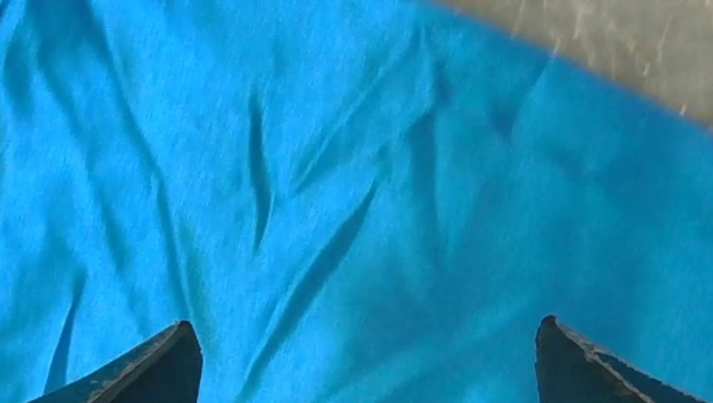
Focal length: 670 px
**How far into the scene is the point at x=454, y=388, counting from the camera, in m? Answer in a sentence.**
In camera coordinates, the point at x=454, y=388 has a depth of 0.195 meters.

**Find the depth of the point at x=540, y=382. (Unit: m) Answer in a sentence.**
The point at x=540, y=382 sits 0.142 meters from the camera.

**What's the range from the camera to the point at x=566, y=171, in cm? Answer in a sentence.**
The depth of the point at x=566, y=171 is 19.2 centimeters.

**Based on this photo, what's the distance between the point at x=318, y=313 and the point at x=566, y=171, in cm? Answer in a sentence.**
The 3D distance between the point at x=318, y=313 and the point at x=566, y=171 comes to 8.4 centimeters.

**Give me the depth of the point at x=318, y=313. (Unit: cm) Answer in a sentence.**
The distance between the lens and the point at x=318, y=313 is 20.2 centimeters.

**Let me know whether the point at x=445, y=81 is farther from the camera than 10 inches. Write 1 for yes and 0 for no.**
0

